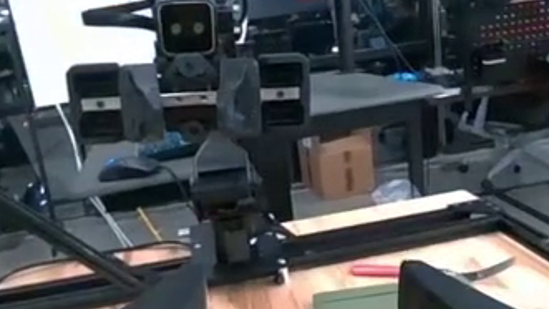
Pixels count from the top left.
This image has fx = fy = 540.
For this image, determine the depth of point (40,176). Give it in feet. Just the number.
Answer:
11
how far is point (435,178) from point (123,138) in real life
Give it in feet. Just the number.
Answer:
11
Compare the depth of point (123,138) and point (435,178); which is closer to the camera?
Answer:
point (123,138)
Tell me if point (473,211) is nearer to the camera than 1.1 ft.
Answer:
no
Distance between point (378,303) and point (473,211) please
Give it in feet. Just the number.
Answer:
1
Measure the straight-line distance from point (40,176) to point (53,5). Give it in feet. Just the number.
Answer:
4
